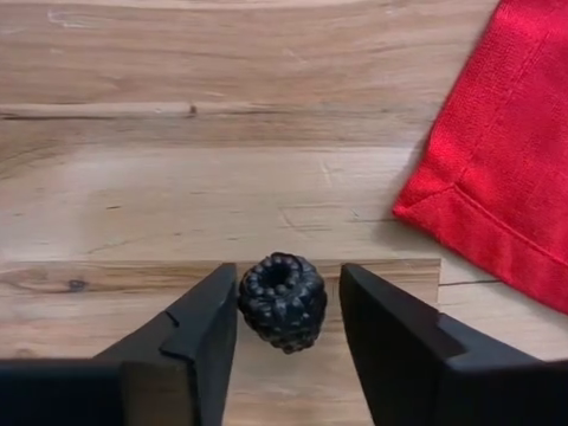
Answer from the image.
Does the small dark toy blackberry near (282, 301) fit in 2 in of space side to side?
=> yes
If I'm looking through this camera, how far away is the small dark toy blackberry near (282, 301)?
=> approximately 0.10 m
